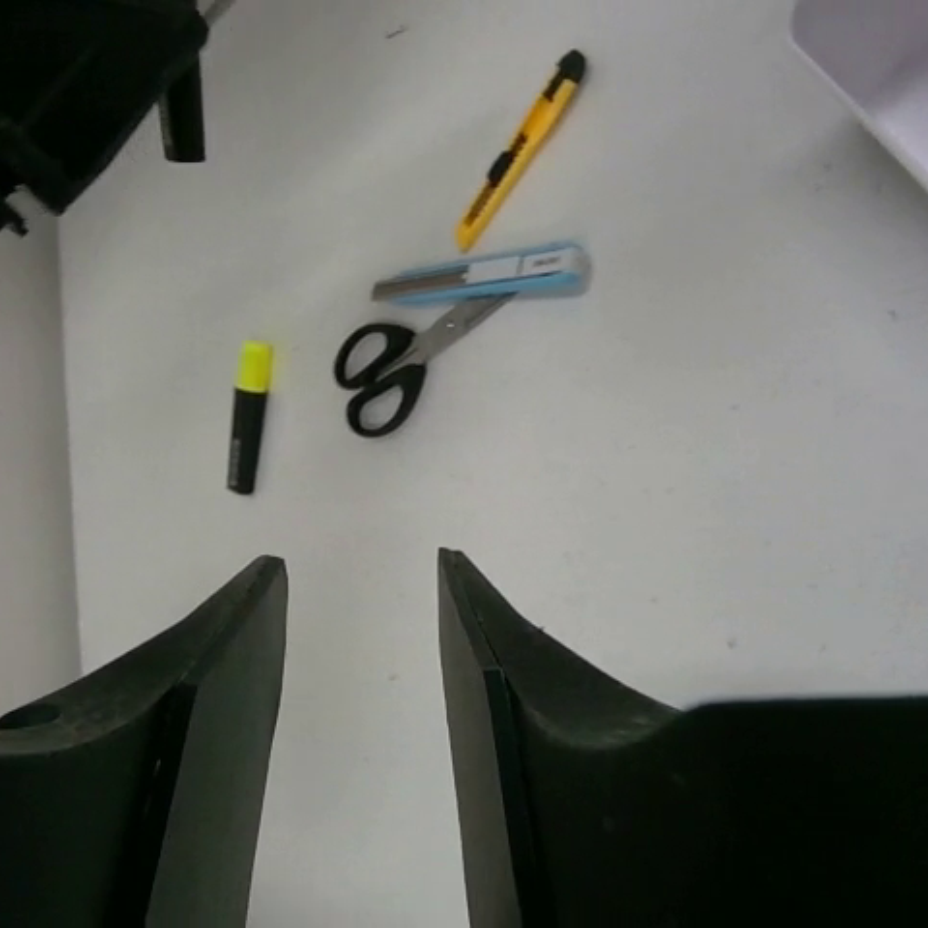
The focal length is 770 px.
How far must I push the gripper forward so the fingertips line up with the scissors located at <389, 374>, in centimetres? 23.1 cm more.
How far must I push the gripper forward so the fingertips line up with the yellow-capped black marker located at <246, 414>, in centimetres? 27.8 cm more.
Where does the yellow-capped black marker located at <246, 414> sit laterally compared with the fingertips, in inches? For the yellow-capped black marker located at <246, 414>: 3.5 in left.
